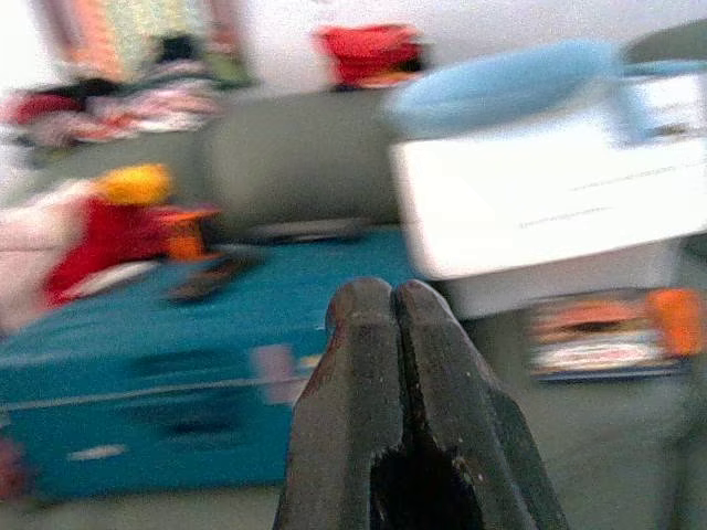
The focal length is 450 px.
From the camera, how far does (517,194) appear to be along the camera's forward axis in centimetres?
59.0

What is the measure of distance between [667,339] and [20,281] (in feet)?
3.47

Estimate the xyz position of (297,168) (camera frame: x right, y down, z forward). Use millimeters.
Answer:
(-127, -209, 986)

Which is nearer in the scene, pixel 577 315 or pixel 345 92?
pixel 577 315

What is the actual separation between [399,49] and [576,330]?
2.303 ft

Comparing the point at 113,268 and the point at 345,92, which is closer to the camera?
the point at 113,268

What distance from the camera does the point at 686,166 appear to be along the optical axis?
0.55 metres

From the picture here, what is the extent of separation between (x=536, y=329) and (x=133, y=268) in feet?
2.37

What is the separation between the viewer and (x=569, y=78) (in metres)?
0.52

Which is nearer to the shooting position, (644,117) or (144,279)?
(644,117)

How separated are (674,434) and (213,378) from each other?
1.742 ft

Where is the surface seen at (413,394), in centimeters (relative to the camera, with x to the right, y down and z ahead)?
(0.8, 1.8, 6.3)

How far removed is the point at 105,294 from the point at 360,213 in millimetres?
514

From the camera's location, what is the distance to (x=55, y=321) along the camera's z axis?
0.67 m

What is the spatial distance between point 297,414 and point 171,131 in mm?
1205

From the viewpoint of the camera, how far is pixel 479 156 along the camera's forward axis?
59.7 centimetres

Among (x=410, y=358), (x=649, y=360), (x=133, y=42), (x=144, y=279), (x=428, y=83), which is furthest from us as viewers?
(x=133, y=42)

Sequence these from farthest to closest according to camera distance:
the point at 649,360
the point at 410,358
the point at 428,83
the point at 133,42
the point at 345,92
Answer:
the point at 133,42
the point at 345,92
the point at 428,83
the point at 649,360
the point at 410,358

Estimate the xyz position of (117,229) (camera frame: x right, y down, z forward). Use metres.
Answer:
(-0.484, -0.070, 0.909)

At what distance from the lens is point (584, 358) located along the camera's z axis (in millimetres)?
532

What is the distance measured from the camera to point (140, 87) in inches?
44.33

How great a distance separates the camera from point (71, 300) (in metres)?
0.80

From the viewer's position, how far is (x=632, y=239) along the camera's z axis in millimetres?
566
